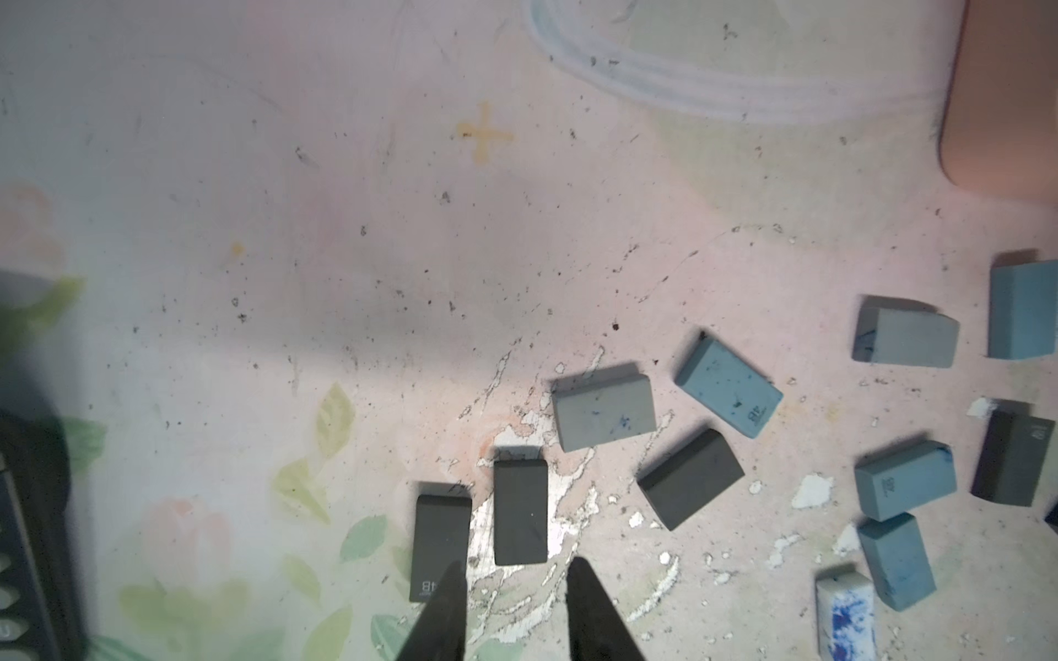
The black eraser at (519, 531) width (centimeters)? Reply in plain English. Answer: 2.4 centimeters or so.
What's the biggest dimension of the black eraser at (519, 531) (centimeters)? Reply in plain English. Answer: About 4.6 centimeters.
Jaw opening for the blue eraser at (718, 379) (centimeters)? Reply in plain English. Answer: Approximately 2.5 centimeters.
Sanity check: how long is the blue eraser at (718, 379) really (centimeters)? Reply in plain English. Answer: 4.6 centimeters.
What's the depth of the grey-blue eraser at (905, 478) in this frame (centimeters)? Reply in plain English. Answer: About 18.4 centimeters from the camera.
